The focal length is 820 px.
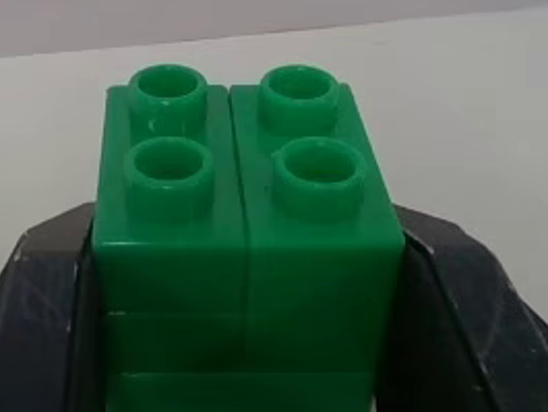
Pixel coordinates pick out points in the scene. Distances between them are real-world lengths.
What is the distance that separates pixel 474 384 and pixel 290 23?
0.154 metres

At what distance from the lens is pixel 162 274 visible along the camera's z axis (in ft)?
0.264

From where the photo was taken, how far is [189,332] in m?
0.086

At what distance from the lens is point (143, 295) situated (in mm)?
82

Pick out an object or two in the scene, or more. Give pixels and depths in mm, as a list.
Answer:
- green cube (240, 257): 80 mm

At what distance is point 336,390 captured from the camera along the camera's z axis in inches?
3.66

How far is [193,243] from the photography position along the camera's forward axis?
0.258 ft

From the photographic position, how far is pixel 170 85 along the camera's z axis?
97mm

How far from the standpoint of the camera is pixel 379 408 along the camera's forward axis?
3.71 inches

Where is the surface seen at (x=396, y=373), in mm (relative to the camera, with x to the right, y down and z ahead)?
(12, 18, 88)

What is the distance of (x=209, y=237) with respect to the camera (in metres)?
0.080

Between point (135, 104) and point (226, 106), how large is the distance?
0.012 metres

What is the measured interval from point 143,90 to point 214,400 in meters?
0.037

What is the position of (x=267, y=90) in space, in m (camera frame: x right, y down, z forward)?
(-0.001, -0.013, 0.094)
